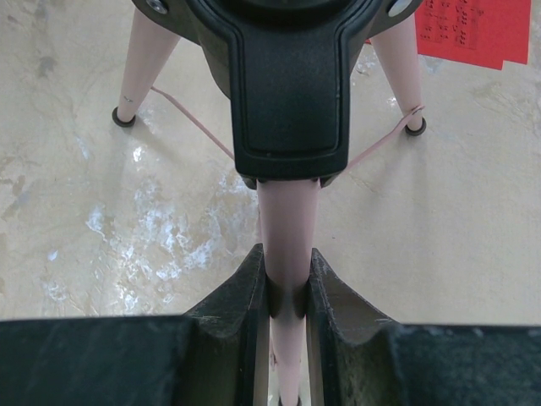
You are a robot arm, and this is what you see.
| distant one of pixel (356, 92), the black leg hub located at (290, 85) | pixel (356, 92) |
| viewer distance to pixel (504, 167) | 353 mm |
| lens-to-pixel (285, 41) distance | 79 mm |
| pixel (111, 35) range from camera | 373 mm |
| pixel (166, 134) or pixel (237, 85) farther away | pixel (166, 134) |
| pixel (347, 300) camera range | 87 mm |
